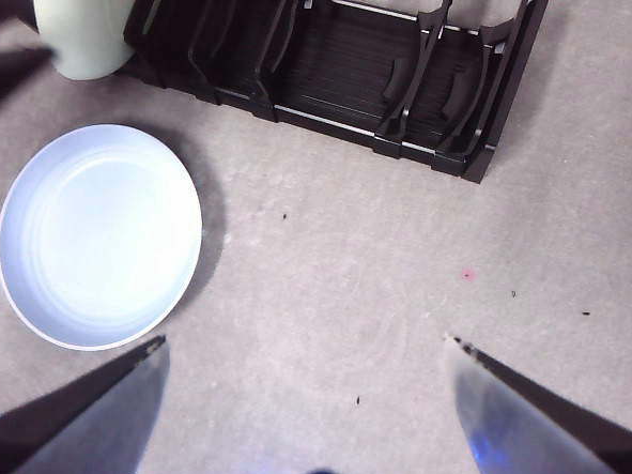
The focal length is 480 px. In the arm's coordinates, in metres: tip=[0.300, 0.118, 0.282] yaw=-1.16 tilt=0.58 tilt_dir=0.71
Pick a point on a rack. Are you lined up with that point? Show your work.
Rack: at (341, 63)
Spot straight below the gripper: (374, 345)
Gap right in the image ~ -0.026 m
Gap up in the image ~ 0.241 m
Image right, in the arm's axes = (cos(yaw), sin(yaw)) = (cos(-1.16), sin(-1.16)) = (0.399, -0.917)
Image up, in the arm's axes = (-sin(yaw), cos(yaw)) = (0.917, 0.399)
Move = gap right * image right + gap up * image up = -0.026 * (0.399, -0.917) + 0.241 * (0.917, 0.399) = (0.211, 0.120) m
Target = tip + move = (0.300, 0.118) + (0.211, 0.120) = (0.511, 0.238) m
Distance to move = sqrt(0.211**2 + 0.120**2) = 0.243 m
Lined up (within 0.02 m)? 0.243 >= 0.02, so no
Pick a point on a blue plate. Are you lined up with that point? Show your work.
Blue plate: at (98, 237)
Spot straight below the gripper: (374, 345)
Gap right in the image ~ -0.255 m
Gap up in the image ~ 0.097 m
Image right, in the arm's axes = (cos(yaw), sin(yaw)) = (cos(-1.16), sin(-1.16)) = (0.399, -0.917)
Image up, in the arm's axes = (-sin(yaw), cos(yaw)) = (0.917, 0.399)
Move = gap right * image right + gap up * image up = -0.255 * (0.399, -0.917) + 0.097 * (0.917, 0.399) = (-0.013, 0.273) m
Target = tip + move = (0.300, 0.118) + (-0.013, 0.273) = (0.287, 0.391) m
Distance to move = sqrt((-0.013)**2 + 0.273**2) = 0.273 m
Lined up (within 0.02 m)? 0.273 >= 0.02, so no
